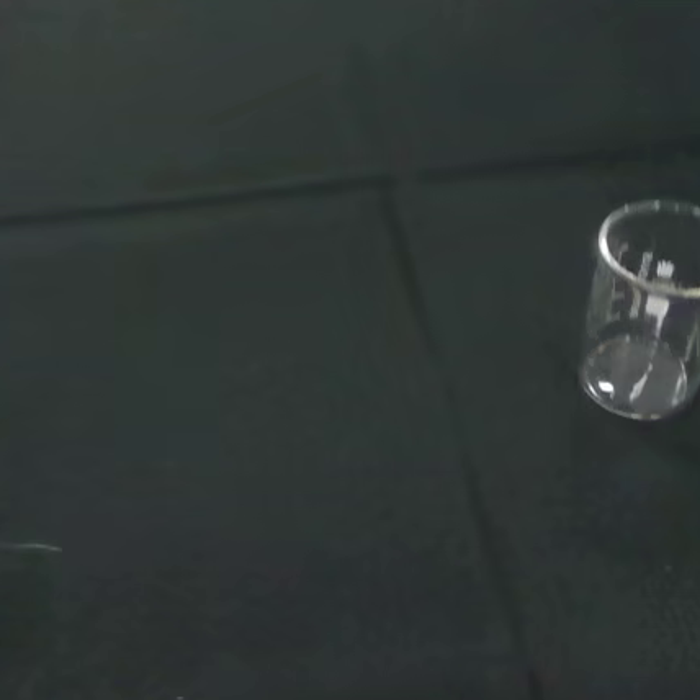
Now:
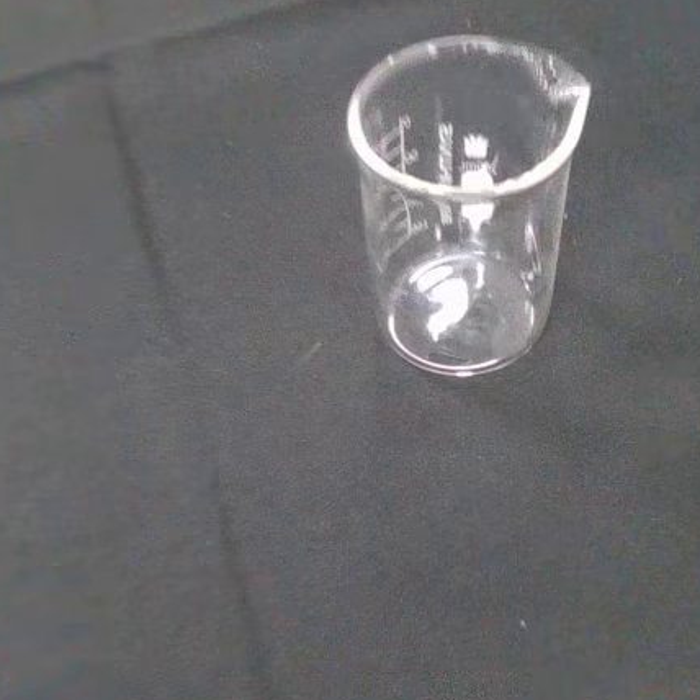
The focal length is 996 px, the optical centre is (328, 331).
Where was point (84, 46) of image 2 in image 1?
[372, 168]
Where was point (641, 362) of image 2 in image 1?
out of view
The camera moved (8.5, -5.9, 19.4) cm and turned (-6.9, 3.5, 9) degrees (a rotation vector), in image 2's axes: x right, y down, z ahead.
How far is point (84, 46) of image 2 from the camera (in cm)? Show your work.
Same point in image 1: (372, 168)
Lens distortion: small
Corrected for the turn = (372, 168) rotated by (6.9, -3.5, -9) degrees = (275, 42)
Shift in x = 275 - 84 = 191 px
Pixels from centre = 275 - 328 = -53 px
Depth = (focal length * move right - pixels from centre * move ahead) / shift = (996 * 8.5 - (-53) * 19.4) / 191 = (8466 - (-1028.2)) / 191 = 9494.2 / 191 = 49.7 cm
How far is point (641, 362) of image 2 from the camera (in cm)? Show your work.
Same point in image 1: out of view, so can't triangulate
Depth ≈ 36.1 cm
